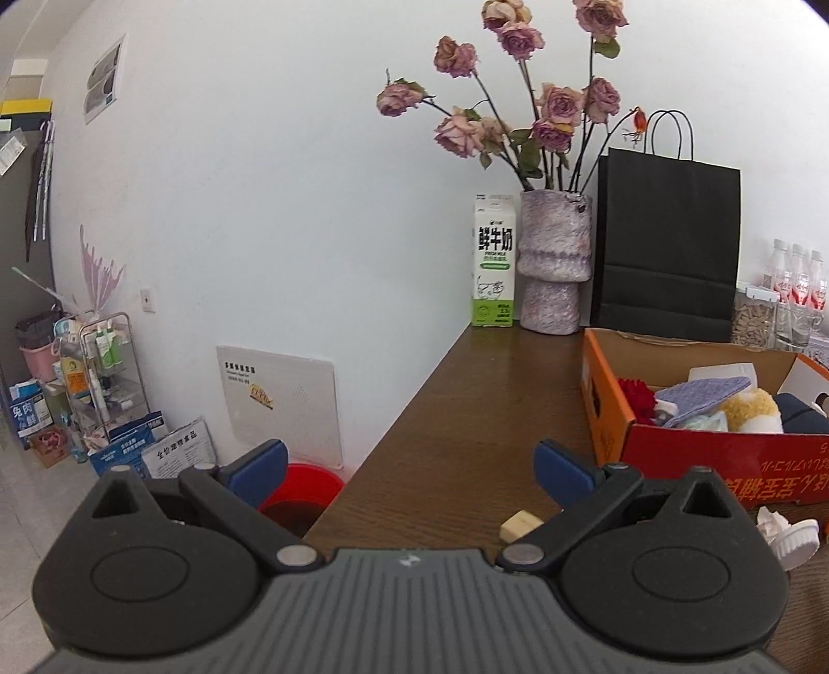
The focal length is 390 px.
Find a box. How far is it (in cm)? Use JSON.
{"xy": [493, 235], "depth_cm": 63.3}
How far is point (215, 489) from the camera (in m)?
0.079
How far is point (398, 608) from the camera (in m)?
0.047
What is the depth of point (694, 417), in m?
0.233
